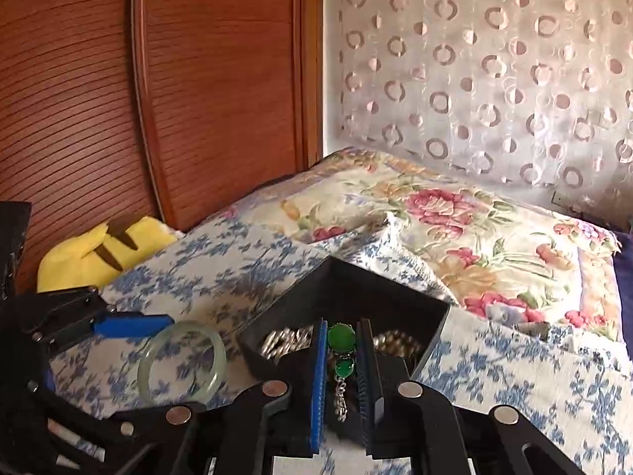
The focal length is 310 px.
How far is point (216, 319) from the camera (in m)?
0.31
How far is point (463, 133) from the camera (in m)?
1.81
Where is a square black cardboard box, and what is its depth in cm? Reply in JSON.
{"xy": [338, 291], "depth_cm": 31.4}
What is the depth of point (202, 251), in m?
0.41
